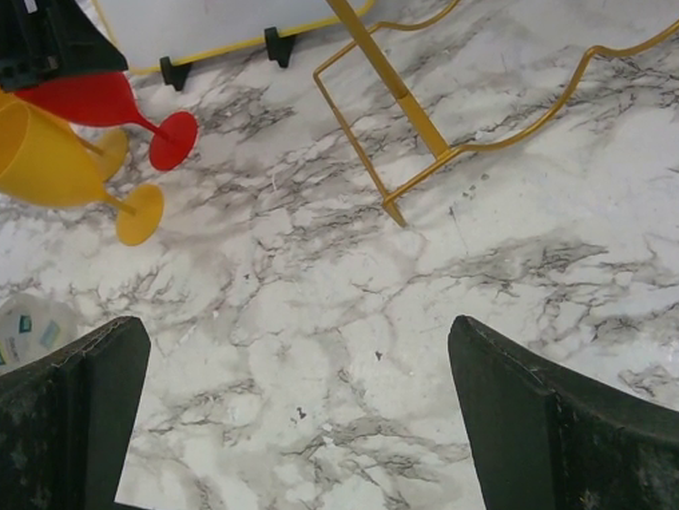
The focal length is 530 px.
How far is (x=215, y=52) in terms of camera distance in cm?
57.0

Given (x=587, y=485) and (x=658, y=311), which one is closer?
(x=587, y=485)

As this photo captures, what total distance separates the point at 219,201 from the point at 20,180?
0.179 metres

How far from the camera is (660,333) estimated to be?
318mm

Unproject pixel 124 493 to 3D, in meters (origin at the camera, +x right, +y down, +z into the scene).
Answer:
(-0.199, 0.221, 0.471)

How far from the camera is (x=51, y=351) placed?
55.3 cm

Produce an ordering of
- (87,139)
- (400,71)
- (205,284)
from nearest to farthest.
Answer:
1. (400,71)
2. (205,284)
3. (87,139)

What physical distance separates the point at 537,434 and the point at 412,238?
1.077 ft

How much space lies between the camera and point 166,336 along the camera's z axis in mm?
508

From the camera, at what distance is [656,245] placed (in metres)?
0.334

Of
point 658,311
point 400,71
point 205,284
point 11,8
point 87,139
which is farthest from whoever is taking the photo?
point 87,139

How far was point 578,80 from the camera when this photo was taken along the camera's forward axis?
35.9 cm

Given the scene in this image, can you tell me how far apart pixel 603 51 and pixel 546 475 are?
37.8 centimetres

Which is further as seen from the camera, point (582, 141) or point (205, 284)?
point (205, 284)

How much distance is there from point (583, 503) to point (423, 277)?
0.327 meters

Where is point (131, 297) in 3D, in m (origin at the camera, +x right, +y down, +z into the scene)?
(-0.222, 0.046, 0.549)

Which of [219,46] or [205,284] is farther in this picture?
[219,46]

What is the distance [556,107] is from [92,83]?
0.399m

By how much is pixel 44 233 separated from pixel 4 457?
682 mm

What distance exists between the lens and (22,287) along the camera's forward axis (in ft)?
2.155

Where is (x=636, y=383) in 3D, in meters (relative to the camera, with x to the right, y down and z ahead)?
(0.176, 0.076, 0.315)

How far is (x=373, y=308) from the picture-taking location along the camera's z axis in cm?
41.2

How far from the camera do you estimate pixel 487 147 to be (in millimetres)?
398
